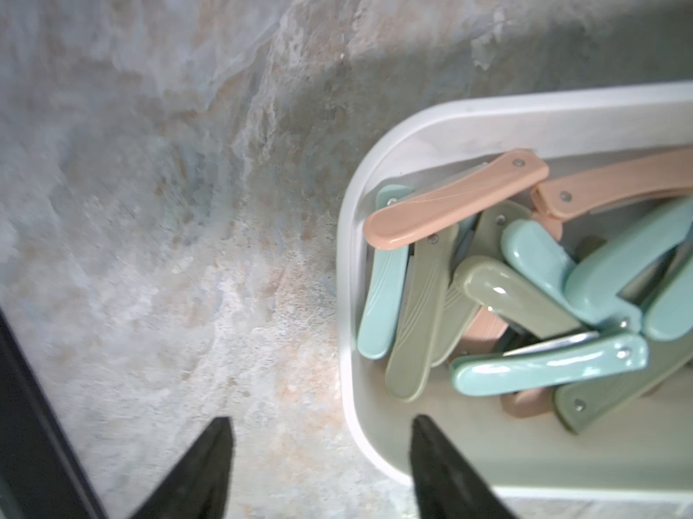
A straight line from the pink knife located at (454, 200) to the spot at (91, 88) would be 22.7 cm long.
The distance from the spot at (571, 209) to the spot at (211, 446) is 19.2 cm.
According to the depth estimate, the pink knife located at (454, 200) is 16.1 cm from the camera.
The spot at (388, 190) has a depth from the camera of 17.2 cm.
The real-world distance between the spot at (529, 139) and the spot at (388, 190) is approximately 7.1 cm.
